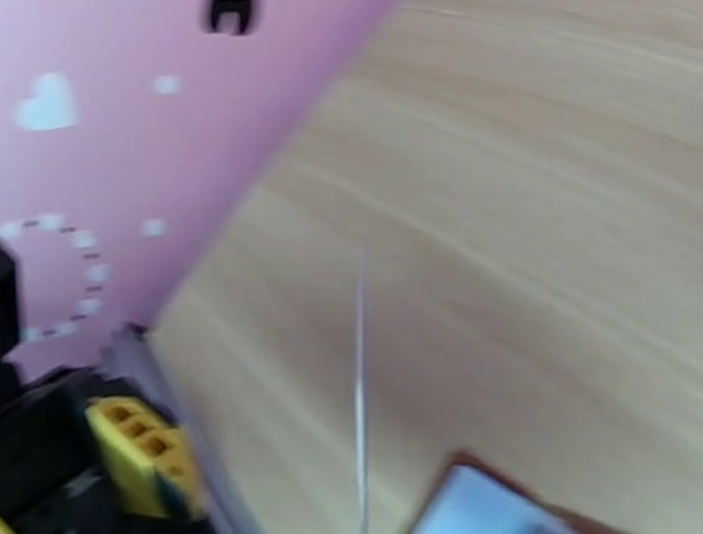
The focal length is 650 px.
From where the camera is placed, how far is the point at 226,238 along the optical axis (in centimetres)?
72.1

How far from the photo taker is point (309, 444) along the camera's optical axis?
50.1cm

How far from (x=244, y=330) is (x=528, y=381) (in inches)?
12.02

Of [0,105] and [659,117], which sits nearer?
[659,117]

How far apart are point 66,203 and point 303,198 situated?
286mm

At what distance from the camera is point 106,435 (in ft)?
0.829

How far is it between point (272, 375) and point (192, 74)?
14.82 inches

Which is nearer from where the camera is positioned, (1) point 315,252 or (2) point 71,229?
(1) point 315,252

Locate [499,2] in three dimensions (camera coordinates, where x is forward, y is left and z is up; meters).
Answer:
(0.614, -0.151, 0.272)

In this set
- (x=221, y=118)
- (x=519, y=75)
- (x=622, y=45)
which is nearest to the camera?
(x=622, y=45)

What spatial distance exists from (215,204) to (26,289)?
10.34 inches

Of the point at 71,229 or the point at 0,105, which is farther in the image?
the point at 71,229

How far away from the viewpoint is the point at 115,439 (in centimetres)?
25.0

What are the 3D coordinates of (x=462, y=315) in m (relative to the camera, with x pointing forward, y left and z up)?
(0.467, -0.081, -0.035)

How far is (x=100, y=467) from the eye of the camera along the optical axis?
10.79 inches

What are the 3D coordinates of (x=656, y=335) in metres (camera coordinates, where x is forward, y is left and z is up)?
(0.362, -0.185, -0.041)

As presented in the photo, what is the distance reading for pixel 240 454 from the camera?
54.4 cm

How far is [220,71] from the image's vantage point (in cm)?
73.9

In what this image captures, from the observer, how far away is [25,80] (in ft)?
2.041

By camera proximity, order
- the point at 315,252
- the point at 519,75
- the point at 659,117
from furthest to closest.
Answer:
the point at 315,252 → the point at 519,75 → the point at 659,117

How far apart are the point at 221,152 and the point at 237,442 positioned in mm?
378

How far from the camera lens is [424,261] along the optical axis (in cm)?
51.6

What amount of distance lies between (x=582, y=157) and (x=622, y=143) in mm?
33
